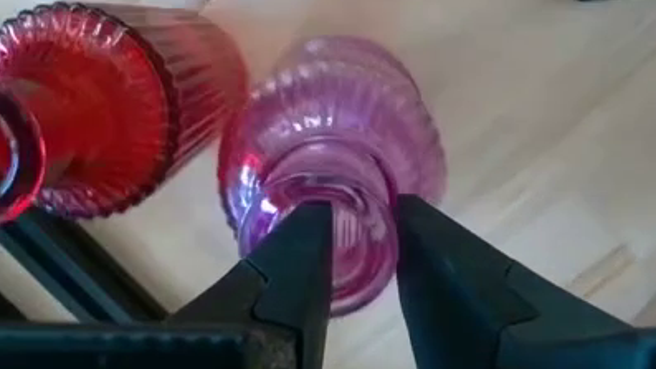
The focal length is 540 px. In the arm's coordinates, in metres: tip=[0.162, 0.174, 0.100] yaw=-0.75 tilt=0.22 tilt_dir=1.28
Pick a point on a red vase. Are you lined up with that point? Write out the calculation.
Red vase: pixel (103, 88)
Where the gripper would land: (369, 218)
Error right in the picture ≈ -0.062 m
Error up in the picture ≈ 0.026 m
Picture right, in the arm's axes = (cos(yaw), sin(yaw)) = (cos(-0.75), sin(-0.75)) = (0.732, -0.682)
Picture up, in the arm's axes = (-sin(yaw), cos(yaw)) = (0.682, 0.732)
Move = error right × picture right + error up × picture up = -0.062 × (0.732, -0.682) + 0.026 × (0.682, 0.732) = (-0.028, 0.061) m
Target = tip + move = (0.162, 0.174) + (-0.028, 0.061) = (0.134, 0.235) m
Distance to move = √((-0.028)² + 0.061²) = 0.067 m
Lined up (within 0.02 m)? 0.067 ≥ 0.02, so no
